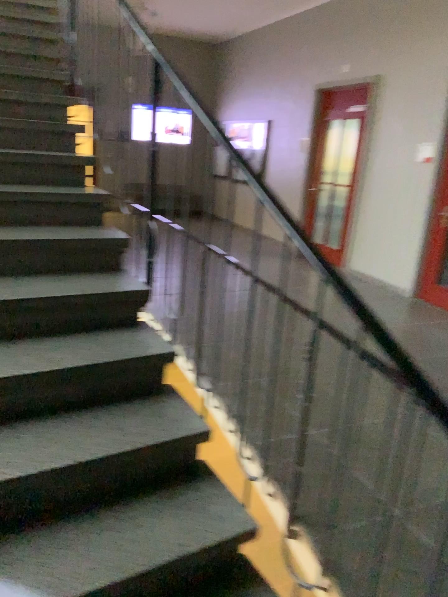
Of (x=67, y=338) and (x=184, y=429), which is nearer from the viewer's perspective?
(x=184, y=429)

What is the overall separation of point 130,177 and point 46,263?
60 centimetres

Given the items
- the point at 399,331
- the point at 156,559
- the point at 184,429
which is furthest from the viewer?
the point at 399,331

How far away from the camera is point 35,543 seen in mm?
1321

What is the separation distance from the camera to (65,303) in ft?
6.31

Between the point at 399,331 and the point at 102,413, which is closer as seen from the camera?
the point at 102,413

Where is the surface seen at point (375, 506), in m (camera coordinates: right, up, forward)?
(0.67, -0.94, 2.17)

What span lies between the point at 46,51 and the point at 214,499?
318 centimetres

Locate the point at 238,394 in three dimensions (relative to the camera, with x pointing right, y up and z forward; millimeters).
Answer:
(95, -651, 3145)

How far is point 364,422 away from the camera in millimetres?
2842

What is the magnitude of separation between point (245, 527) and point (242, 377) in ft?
5.77

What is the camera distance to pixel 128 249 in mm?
2326

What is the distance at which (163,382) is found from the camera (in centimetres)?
197

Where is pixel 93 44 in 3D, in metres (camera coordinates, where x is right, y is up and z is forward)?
(-0.78, 1.48, 2.96)

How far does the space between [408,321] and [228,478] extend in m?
3.39

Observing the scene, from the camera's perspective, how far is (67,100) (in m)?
3.03

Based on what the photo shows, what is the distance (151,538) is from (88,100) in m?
2.53

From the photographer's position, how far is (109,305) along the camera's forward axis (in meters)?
1.99

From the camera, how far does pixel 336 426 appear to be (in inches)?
111

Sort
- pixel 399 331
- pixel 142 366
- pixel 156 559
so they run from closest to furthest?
pixel 156 559, pixel 142 366, pixel 399 331

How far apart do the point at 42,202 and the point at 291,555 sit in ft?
6.23

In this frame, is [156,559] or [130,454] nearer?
[156,559]

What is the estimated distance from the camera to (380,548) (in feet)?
6.35
